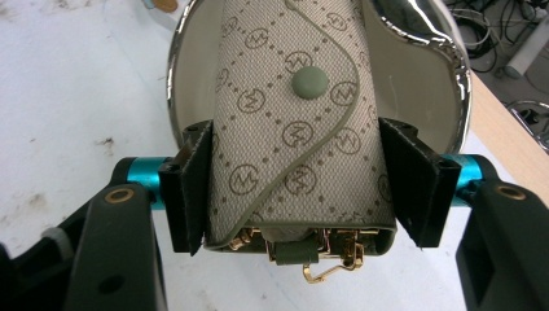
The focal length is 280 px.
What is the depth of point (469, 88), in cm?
10.3
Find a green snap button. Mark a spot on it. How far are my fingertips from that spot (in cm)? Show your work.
Where the fingertips would meet: pixel (296, 171), depth ~ 11.2 cm
Green snap button: pixel (310, 79), depth ~ 9.4 cm
Forward = object depth - fingertip depth = 9.4 - 11.2 = -1.8 cm
Right of the fingertips ~ 0.3 cm
Down from the fingertips ~ -3.2 cm
Straight-line distance = sqrt(forward**2 + right**2 + down**2) = sqrt((-1.8)**2 + 0.3**2 + (-3.2)**2) = 3.7 cm
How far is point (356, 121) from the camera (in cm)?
9.4
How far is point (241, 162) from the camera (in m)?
0.091
